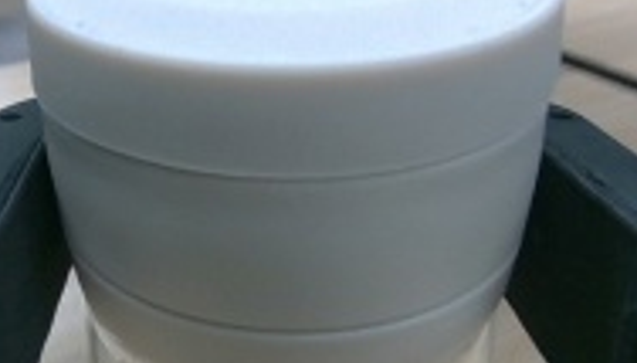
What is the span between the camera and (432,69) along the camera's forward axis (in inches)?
2.21

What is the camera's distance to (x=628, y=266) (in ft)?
0.249

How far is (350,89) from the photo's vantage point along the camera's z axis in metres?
0.054

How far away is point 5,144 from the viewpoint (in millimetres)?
82

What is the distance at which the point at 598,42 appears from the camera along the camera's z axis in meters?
0.521

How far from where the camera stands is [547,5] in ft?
0.212

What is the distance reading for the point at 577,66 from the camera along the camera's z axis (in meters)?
0.477

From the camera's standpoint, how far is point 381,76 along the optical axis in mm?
55

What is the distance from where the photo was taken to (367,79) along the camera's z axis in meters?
0.054
